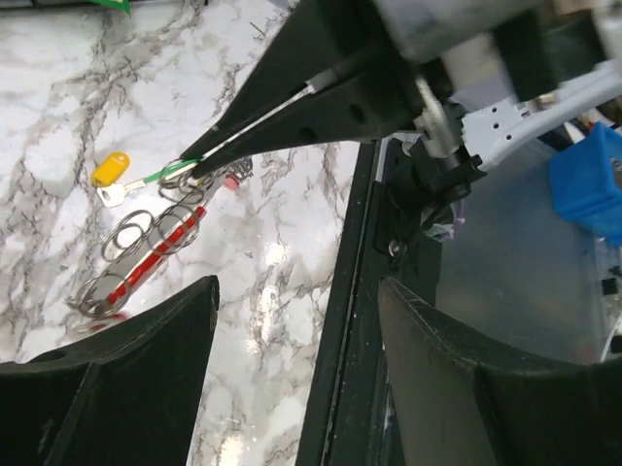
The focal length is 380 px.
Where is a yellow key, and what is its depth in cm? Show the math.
Position in the image: (115, 164)
Opposite edges: (96, 186), (125, 153)
Apparent size = sqrt((125 - 96)^2 + (186 - 153)^2) = 44 px
True size ≈ 4.9 cm
Distance = focal length * true size / apparent size = 380 * 4.9 / 44 = 42.3 cm
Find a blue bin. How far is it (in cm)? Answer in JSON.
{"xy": [586, 191], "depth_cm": 66.8}
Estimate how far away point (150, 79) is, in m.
0.464
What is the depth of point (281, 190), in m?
0.489
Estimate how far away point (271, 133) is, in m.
0.158
